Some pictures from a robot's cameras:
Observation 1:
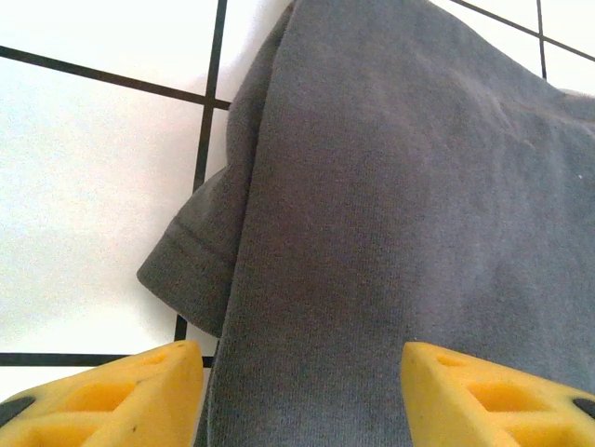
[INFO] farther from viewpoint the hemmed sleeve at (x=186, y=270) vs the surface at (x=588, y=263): The surface at (x=588, y=263)
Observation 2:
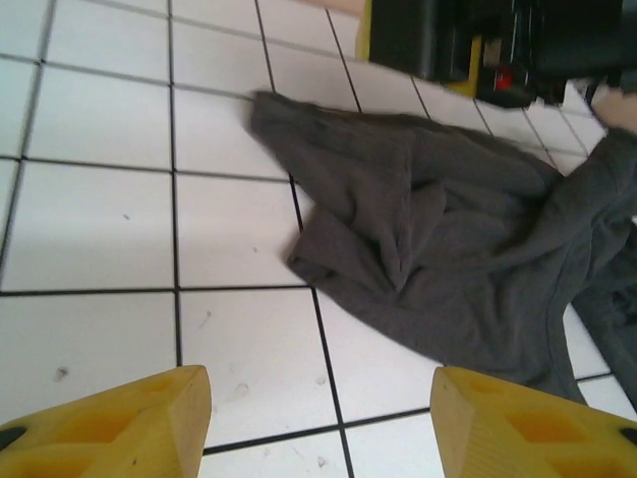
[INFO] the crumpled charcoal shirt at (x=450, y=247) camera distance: 381 mm
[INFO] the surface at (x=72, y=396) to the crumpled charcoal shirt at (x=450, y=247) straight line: 316 mm
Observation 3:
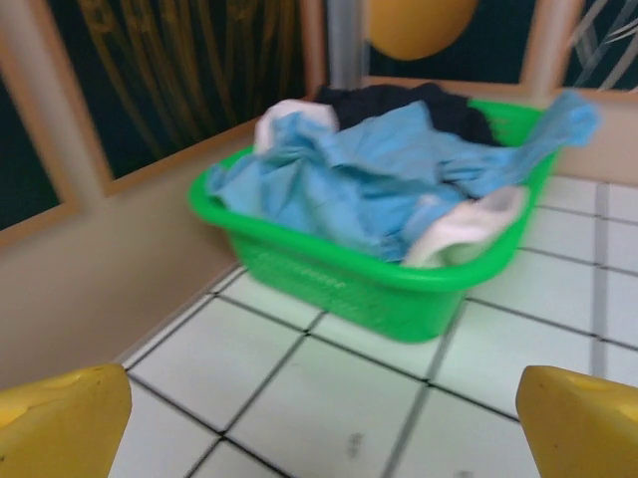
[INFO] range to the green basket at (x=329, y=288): 296 mm
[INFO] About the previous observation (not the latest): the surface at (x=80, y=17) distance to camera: 358 mm
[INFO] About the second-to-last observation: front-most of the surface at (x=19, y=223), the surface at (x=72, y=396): The surface at (x=72, y=396)
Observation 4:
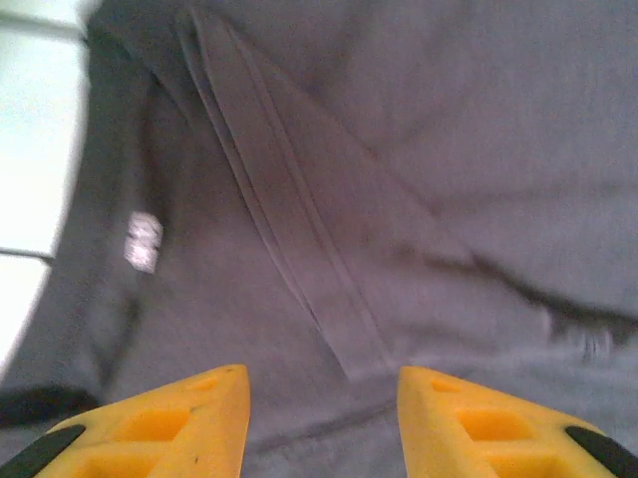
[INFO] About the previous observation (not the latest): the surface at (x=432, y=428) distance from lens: 243 mm
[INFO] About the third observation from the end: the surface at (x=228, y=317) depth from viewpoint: 270 mm
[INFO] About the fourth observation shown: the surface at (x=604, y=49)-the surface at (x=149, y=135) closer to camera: The surface at (x=149, y=135)
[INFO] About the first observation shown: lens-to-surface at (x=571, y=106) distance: 210 mm
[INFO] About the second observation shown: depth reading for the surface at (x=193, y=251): 285 mm
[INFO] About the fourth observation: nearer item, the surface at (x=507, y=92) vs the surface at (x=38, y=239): The surface at (x=38, y=239)
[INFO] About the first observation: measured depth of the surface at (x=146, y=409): 63 mm
